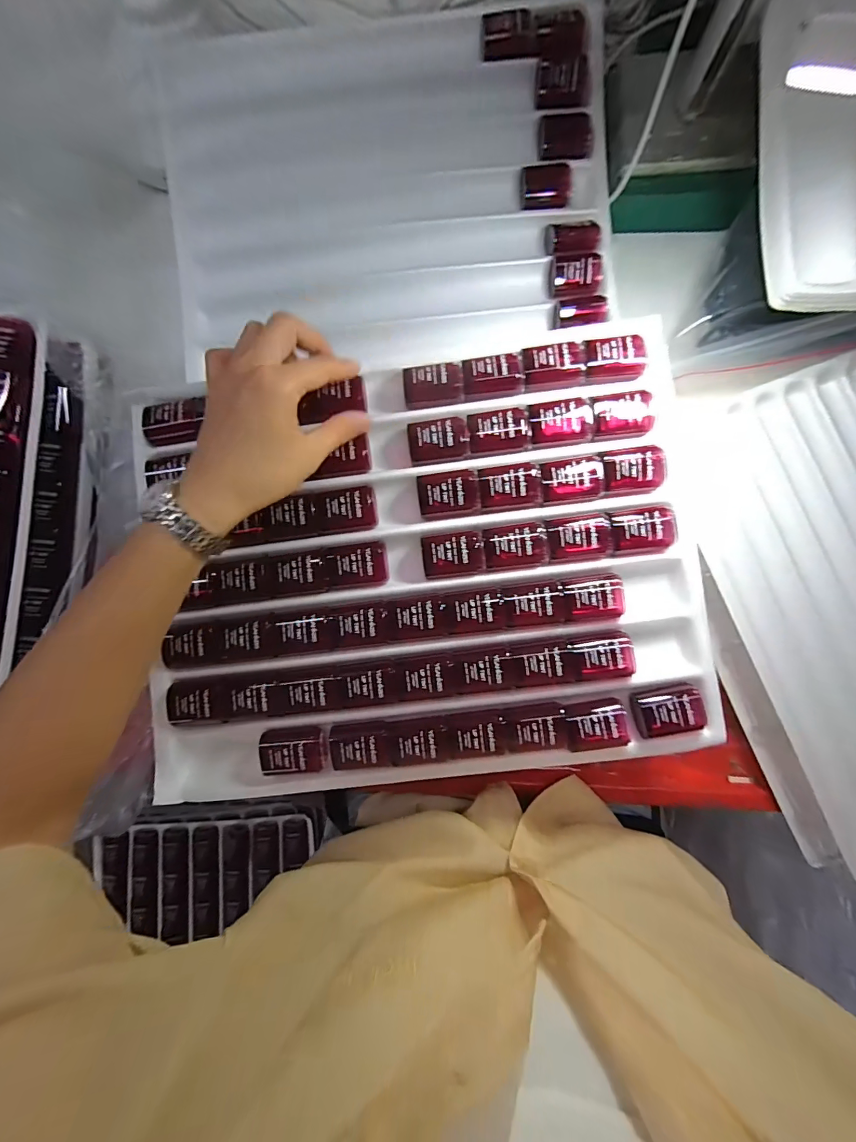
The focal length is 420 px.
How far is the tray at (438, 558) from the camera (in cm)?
30.0
